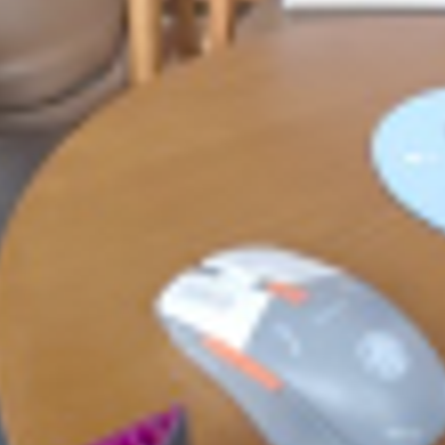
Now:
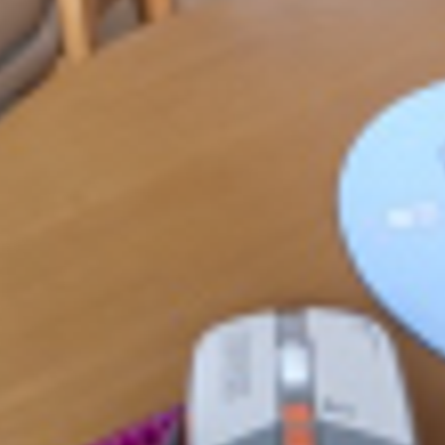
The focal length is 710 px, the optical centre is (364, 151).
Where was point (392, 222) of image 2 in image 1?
[407, 160]
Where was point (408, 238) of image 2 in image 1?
[418, 169]
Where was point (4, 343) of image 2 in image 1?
[138, 213]
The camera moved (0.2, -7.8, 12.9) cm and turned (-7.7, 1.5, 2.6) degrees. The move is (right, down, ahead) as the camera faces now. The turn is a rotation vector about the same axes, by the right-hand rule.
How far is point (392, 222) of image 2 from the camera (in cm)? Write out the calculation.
Match in image 1: (407, 160)
Lens distortion: small
With the camera's turn undone = (407, 160) rotated by (7.7, -1.5, -2.6) degrees = (387, 63)
Shift in y = 63 − 222 = -159 px
Pixels from centre = 63 − 151 = -88 px
Depth = (focal length × move down − pixels from centre × move ahead) / shift = (710 × (-7.8) − (-88) × 12.9) / (-159) = (-5538 − (-1135.2)) / (-159) = -4402.8 / (-159) = 27.7 cm
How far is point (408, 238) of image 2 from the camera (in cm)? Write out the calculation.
Match in image 1: (418, 169)
Lens distortion: small
With the camera's turn undone = (418, 169) rotated by (7.7, -1.5, -2.6) degrees = (398, 71)
Shift in y = 71 − 238 = -167 px
Pixels from centre = 71 − 151 = -80 px
Depth = (focal length × move down − pixels from centre × move ahead) / shift = (710 × (-7.8) − (-80) × 12.9) / (-167) = (-5538 − (-1032)) / (-167) = -4506 / (-167) = 27.0 cm
